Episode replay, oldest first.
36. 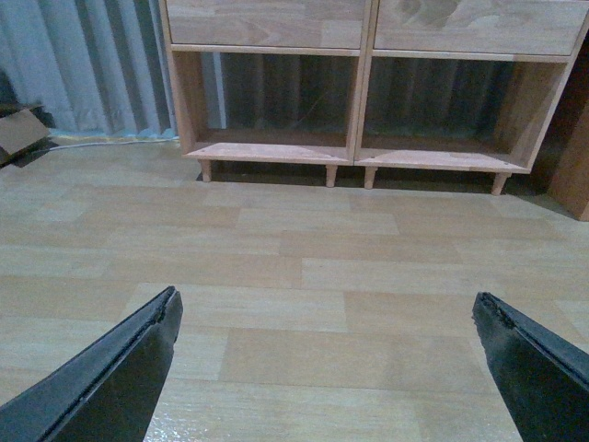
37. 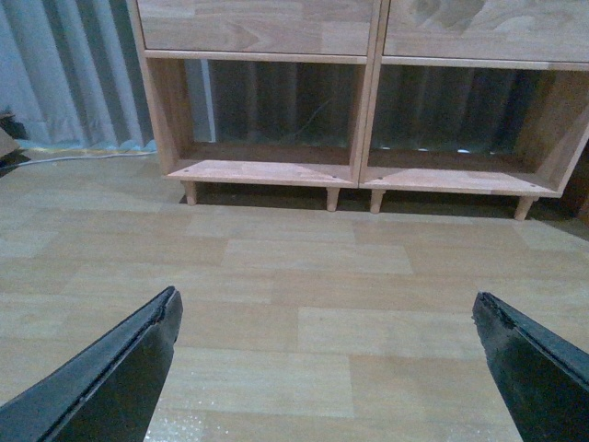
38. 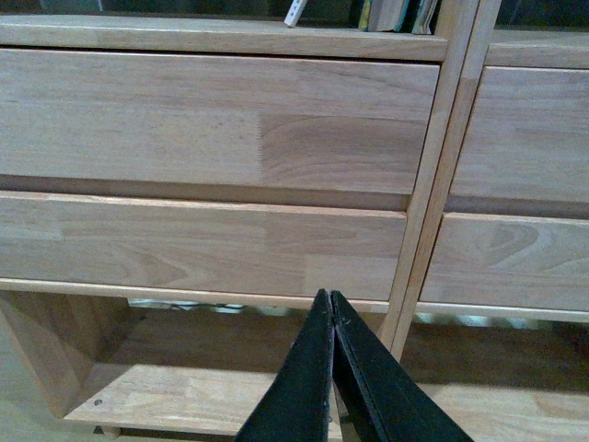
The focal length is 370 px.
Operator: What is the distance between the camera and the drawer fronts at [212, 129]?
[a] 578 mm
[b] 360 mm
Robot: b
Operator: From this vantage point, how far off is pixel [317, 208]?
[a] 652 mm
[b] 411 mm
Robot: b
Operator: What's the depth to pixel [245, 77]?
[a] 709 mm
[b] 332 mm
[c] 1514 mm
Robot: b
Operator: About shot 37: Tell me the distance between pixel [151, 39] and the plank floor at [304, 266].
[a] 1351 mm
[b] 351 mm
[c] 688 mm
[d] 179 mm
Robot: c
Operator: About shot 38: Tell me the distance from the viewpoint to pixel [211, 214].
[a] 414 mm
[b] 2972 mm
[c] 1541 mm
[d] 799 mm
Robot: a
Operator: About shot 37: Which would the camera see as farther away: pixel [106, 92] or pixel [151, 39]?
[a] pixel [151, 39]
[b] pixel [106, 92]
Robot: b
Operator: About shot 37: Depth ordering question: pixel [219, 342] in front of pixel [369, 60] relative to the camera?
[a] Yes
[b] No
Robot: a
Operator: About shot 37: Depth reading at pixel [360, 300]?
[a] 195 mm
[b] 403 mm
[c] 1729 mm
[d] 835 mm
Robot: d
